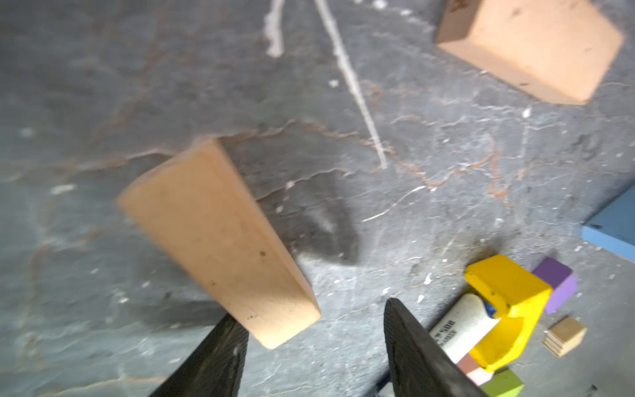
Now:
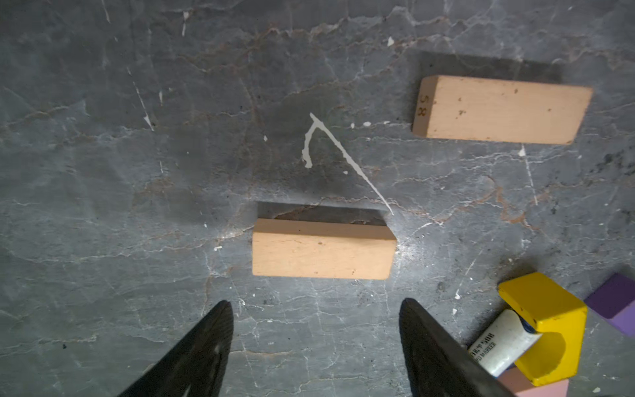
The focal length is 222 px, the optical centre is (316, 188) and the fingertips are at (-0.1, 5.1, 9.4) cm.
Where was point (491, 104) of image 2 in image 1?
[547, 13]
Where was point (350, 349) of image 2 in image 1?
[297, 354]
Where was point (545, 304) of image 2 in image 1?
[515, 287]
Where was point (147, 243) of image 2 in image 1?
out of view
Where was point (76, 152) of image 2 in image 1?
out of view
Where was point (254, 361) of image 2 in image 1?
[142, 392]
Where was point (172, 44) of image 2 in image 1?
out of view
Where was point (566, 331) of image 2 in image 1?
[529, 315]
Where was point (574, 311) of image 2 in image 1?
[541, 294]
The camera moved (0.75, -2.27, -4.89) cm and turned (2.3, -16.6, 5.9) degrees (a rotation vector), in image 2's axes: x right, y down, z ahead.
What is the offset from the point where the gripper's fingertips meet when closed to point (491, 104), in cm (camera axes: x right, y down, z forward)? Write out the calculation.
Match in image 1: (547, 13)
Lens distortion: small
Corrected for the turn = (547, 13) rotated by (-2.3, 16.6, -5.9) degrees = (695, -86)
Shift in x = 695 - 491 = 204 px
Pixels from centre = 695 - 316 = 379 px
Depth = (focal length × move right - pixels from centre × move ahead) / shift = (222 × 0.75 - 379 × (-4.89)) / 204 = (166.5 - (-1853.31)) / 204 = 2019.81 / 204 = 9.9 cm
Right of the camera ≈ 7.8 cm
Down from the camera ≈ -3.5 cm
From the fingertips = (right, down, depth) - fingertips = (7.8, -3.5, 9.9) - (-0.1, 5.1, 9.4) = (7.9, -8.6, 0.5) cm
Would closing now pinch that exact spot? no
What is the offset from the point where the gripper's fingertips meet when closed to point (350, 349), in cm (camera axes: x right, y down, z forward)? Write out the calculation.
Match in image 1: (297, 354)
Lens distortion: small
Corrected for the turn = (297, 354) rotated by (-2.3, 16.6, -5.9) degrees = (381, 371)
Shift in x = 381 - 350 = 31 px
Pixels from centre = 381 - 316 = 65 px
Depth = (focal length × move right - pixels from centre × move ahead) / shift = (222 × 0.75 - 65 × (-4.89)) / 31 = (166.5 - (-317.85)) / 31 = 484.35 / 31 = 15.6 cm
Right of the camera ≈ 2.4 cm
Down from the camera ≈ 10.6 cm
From the fingertips = (right, down, depth) - fingertips = (2.4, 10.6, 15.6) - (-0.1, 5.1, 9.4) = (2.5, 5.5, 6.2) cm
Would closing now pinch that exact spot? no
